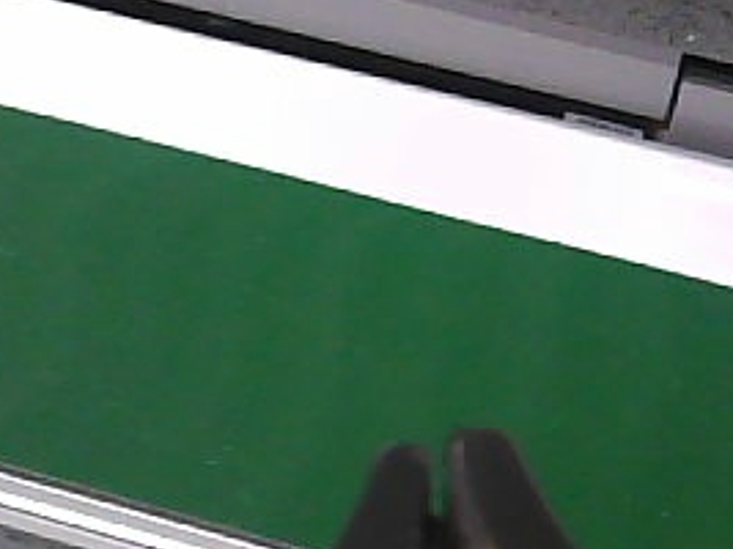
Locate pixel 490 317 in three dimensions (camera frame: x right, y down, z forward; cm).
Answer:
(3.8, 1.3, 41.7)

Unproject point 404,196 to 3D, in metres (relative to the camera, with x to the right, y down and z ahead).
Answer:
(0.016, -0.033, 0.573)

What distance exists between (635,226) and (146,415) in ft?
0.88

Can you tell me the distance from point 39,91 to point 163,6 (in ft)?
0.28

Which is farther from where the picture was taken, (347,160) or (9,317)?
(347,160)

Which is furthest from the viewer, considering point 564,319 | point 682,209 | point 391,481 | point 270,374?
point 682,209

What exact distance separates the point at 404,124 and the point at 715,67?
143 mm

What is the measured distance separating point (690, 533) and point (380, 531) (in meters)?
0.28

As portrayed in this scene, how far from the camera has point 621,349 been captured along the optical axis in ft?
1.34

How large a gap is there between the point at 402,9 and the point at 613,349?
0.870 ft

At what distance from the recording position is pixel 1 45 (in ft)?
2.10

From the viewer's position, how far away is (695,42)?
572mm

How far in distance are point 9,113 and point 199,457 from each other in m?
0.17

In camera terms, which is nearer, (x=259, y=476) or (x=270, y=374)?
(x=259, y=476)

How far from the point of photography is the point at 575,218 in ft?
1.87

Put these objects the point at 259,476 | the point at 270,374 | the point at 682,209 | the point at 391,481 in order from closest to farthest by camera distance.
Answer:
the point at 391,481 → the point at 259,476 → the point at 270,374 → the point at 682,209

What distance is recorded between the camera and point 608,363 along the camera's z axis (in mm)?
405

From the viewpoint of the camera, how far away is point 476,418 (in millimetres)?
384

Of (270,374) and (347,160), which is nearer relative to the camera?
(270,374)

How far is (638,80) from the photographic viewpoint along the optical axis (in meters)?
0.61

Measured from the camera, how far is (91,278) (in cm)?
41.6

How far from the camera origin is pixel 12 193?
44.4 centimetres

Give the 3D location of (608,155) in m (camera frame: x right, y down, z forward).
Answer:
(0.110, -0.054, 0.609)
